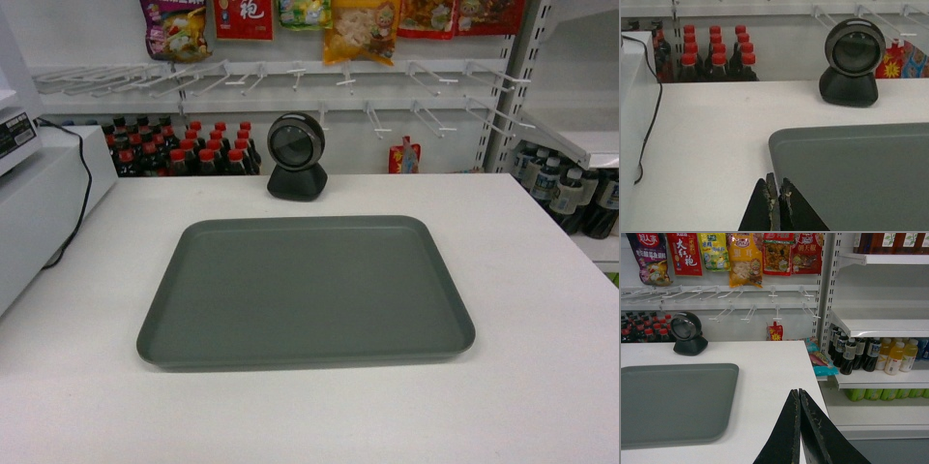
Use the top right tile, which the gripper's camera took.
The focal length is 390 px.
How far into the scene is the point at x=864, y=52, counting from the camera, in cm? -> approx. 62.0 centimeters
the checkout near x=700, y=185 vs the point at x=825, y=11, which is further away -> the point at x=825, y=11
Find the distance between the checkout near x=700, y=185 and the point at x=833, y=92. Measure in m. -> approx. 0.285 meters
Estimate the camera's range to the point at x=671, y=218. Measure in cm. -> approx. 42.1 centimeters
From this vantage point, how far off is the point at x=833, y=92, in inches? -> approx. 25.5 inches
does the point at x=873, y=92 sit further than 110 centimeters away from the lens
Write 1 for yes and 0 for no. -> 0
